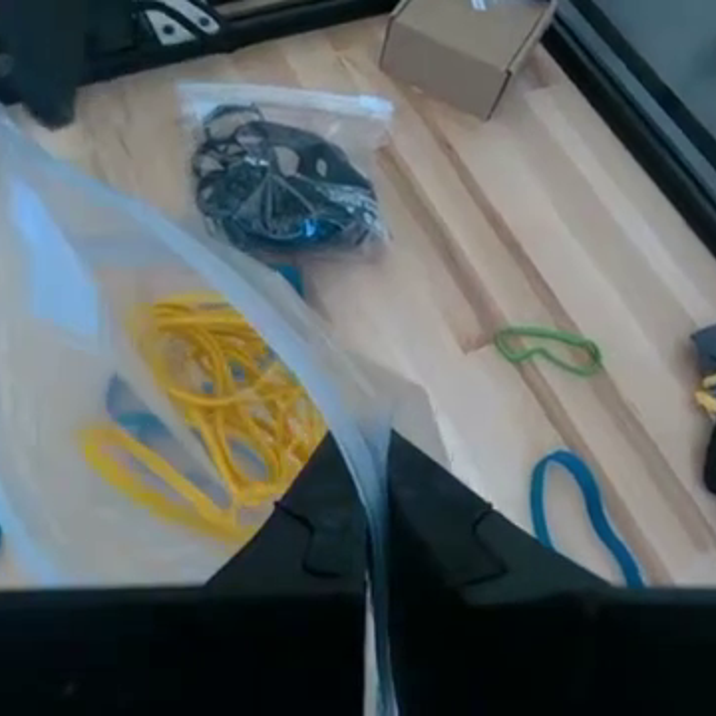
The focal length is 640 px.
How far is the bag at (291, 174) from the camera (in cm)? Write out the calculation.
Real span ≈ 12.3 cm
Opposite edges: (192, 169), (368, 178)
Span in pixels = √((368 − 192)² + (178 − 169)²) = 176 px
Depth = focal length × real span ÷ span in pixels = 640 × 12.3 ÷ 176 = 44.7 cm
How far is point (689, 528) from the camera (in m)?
0.402
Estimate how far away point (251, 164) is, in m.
0.429
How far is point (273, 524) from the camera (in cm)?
7.0
